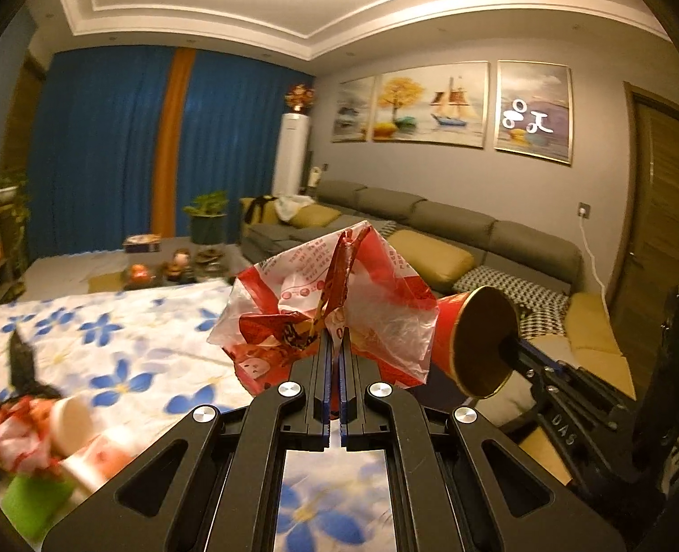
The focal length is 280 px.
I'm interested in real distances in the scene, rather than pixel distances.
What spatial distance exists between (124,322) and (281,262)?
0.440m

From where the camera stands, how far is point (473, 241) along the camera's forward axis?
5.499ft

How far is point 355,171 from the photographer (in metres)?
2.762

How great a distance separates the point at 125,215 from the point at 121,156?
2.227 ft

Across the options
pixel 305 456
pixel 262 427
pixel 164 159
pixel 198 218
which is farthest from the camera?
pixel 164 159

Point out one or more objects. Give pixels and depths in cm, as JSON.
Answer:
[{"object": "crinkly red snack wrapper", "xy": [330, 307], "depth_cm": 12.3}]

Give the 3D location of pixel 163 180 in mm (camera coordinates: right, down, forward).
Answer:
(-1956, -1054, 2442)

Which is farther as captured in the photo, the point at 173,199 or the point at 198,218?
the point at 173,199

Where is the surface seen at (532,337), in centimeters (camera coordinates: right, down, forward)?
(59.4, 19.3, 67.2)

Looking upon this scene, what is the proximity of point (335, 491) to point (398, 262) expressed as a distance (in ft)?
0.754

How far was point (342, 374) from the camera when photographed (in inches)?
3.71

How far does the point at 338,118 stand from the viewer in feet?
9.351

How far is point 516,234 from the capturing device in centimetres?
145.2

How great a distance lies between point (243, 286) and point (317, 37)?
11.245ft

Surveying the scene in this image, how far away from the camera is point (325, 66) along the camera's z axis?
2.711 meters

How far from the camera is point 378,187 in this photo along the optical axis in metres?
2.538

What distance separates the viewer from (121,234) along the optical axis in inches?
90.96

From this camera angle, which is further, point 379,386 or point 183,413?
point 183,413
